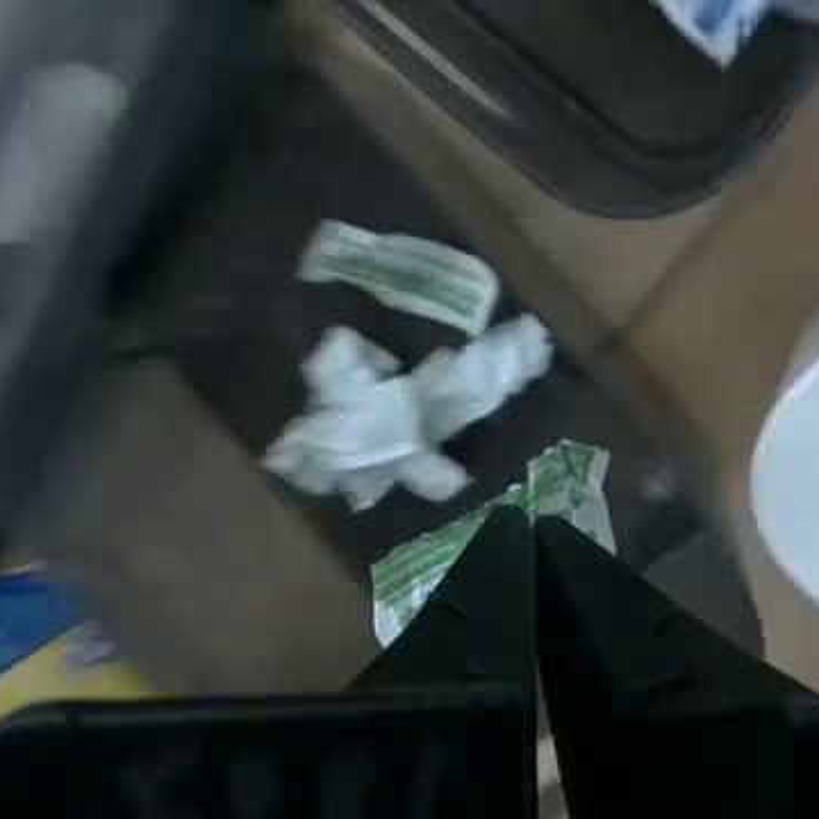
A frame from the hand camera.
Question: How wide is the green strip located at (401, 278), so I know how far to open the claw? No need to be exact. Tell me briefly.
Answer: About 2 cm.

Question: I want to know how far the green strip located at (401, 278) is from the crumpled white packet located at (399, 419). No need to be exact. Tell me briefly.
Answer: Just about 4 cm.

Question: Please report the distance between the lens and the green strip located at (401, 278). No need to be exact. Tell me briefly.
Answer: I'd say 22 cm.

